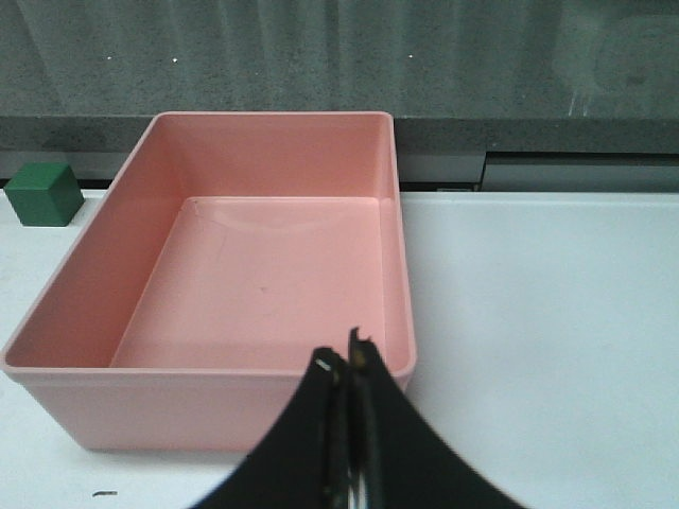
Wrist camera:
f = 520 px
Depth of point (104, 454) from the viewer?
0.364 metres from the camera.
Need depth of point (491, 457) from the camera.
I'd estimate 0.357 metres.
Identify whichever of point (485, 459) and point (309, 80) lies farther from the camera.
Point (309, 80) is further.
Point (488, 303) is how far from the camera?
Roughly 0.463 metres.
camera to point (257, 162) distance pls
Its depth is about 0.555 metres.
